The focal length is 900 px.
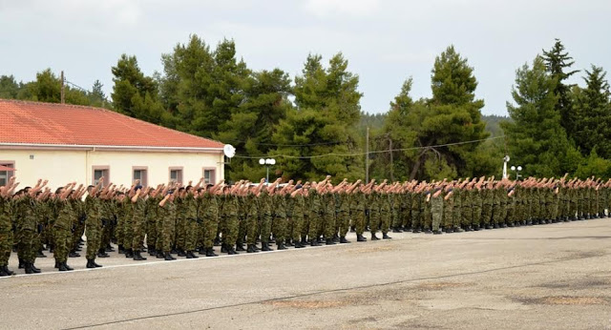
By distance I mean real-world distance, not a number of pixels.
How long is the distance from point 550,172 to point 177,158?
38.7 metres

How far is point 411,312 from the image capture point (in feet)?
36.2

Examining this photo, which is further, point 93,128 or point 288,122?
point 288,122

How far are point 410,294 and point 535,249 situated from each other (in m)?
8.40

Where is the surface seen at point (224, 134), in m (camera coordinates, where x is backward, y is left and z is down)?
(-63.50, 5.67, -2.11)

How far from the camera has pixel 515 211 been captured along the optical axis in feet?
105

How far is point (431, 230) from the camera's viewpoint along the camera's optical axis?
28.5 metres

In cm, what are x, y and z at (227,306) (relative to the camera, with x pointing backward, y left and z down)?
(-1180, 102, 185)

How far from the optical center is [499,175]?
7062cm

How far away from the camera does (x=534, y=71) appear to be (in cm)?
7500

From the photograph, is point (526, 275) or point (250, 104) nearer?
point (526, 275)

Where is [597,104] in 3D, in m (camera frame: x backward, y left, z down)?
(-77.62, -25.05, -5.21)

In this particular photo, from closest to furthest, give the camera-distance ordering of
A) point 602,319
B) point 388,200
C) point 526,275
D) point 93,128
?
1. point 602,319
2. point 526,275
3. point 388,200
4. point 93,128

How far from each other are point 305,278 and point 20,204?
219 inches

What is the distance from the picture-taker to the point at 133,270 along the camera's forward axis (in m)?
16.7

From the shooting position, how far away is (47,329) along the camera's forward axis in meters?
10.2

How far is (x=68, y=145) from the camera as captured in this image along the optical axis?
36.1m

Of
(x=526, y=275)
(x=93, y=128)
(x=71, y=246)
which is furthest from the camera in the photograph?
(x=93, y=128)

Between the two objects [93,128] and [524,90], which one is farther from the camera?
[524,90]

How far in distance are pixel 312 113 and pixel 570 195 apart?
2739 centimetres

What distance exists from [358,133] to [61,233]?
52139 mm

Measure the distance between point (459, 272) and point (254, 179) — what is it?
47741mm

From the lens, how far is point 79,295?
515 inches
